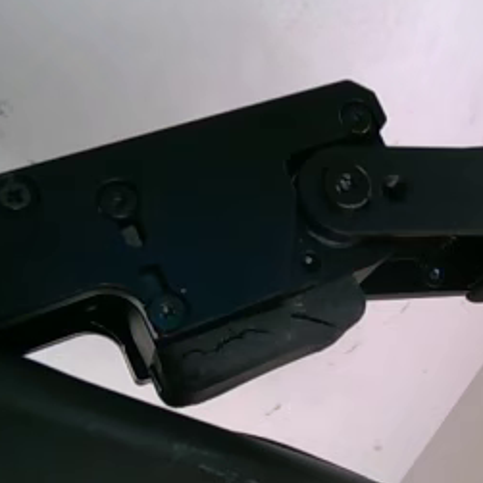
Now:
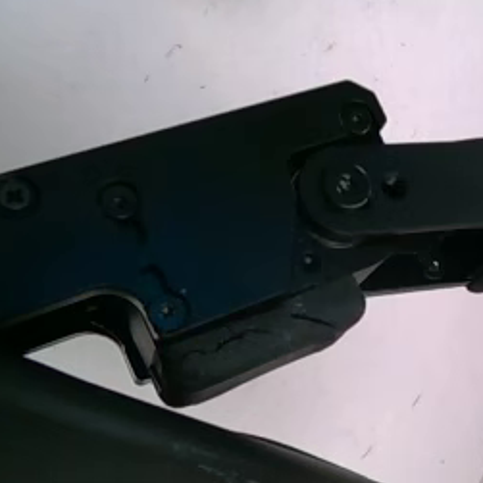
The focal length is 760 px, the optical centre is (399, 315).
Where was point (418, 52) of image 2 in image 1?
out of view
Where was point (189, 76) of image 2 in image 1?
out of view
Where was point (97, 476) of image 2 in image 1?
on the gripper
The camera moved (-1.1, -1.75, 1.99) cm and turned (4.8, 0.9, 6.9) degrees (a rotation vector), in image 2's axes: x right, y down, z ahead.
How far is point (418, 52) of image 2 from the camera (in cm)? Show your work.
In image 1: out of view, so can't triangulate
Depth by eye: about 35.1 cm
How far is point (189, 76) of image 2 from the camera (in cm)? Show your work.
In image 1: out of view, so can't triangulate
Depth by eye: about 26.0 cm
